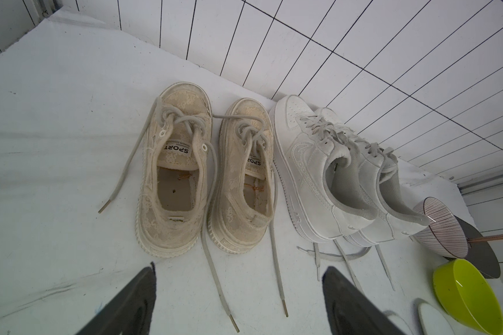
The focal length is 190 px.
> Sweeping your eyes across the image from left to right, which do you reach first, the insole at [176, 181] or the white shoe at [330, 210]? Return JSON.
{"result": "the insole"}
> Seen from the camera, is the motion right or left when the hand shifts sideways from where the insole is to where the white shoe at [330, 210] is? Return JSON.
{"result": "right"}
